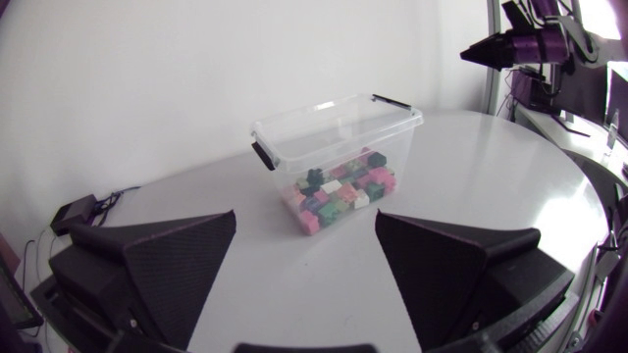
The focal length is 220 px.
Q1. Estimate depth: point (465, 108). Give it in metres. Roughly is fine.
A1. 1.05 m.

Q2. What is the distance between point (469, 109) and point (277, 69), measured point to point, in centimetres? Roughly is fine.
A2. 118 cm.

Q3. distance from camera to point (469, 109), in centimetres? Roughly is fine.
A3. 107 cm.

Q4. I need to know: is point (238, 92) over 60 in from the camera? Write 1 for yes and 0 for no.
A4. 0

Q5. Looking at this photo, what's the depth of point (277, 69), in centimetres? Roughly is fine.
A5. 62 cm.

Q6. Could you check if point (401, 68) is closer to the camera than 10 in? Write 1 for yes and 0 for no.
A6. 0

